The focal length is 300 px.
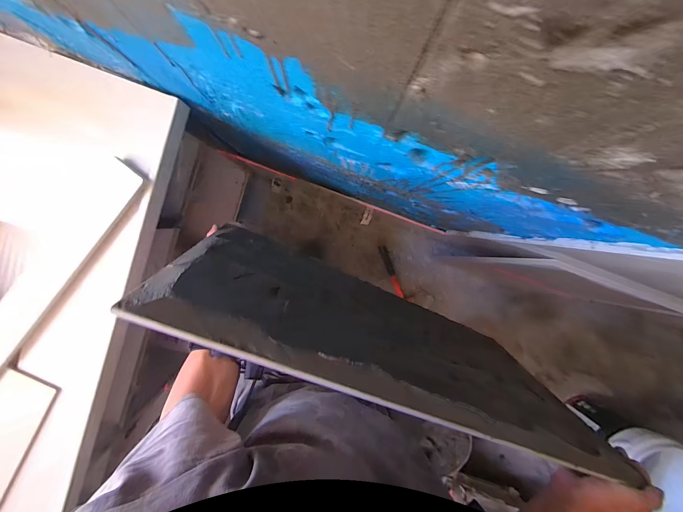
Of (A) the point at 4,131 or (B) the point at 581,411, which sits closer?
(A) the point at 4,131

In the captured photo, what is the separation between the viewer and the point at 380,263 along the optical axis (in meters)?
1.444

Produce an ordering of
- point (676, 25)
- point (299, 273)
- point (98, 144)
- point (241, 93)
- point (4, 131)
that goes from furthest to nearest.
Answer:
point (98, 144), point (4, 131), point (299, 273), point (241, 93), point (676, 25)

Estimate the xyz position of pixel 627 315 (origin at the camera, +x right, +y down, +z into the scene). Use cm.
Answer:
(139.0, 29.0, 143.4)

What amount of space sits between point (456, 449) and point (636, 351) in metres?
1.009

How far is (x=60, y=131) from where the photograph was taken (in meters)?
0.728

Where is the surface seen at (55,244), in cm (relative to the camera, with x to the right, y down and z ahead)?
(-77.5, -3.1, 80.1)

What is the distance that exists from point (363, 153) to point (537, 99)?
293mm

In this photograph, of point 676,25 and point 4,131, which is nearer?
point 676,25

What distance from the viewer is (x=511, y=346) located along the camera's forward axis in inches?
52.94

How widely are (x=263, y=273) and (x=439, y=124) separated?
0.303 metres

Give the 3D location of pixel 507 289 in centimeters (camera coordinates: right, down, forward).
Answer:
(78.6, 15.7, 139.6)

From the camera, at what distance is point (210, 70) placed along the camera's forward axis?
338mm

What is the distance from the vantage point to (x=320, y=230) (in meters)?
1.431

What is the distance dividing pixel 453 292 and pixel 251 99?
1332 mm

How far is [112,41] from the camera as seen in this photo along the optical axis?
1.182ft

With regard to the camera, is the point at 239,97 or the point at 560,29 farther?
the point at 239,97

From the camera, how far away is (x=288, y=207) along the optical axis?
140.4 cm

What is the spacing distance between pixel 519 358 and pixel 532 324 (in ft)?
0.556

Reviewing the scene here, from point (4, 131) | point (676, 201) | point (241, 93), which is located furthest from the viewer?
point (4, 131)

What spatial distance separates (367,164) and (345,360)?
12.81 inches

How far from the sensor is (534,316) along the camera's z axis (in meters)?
1.360

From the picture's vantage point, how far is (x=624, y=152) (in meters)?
0.204
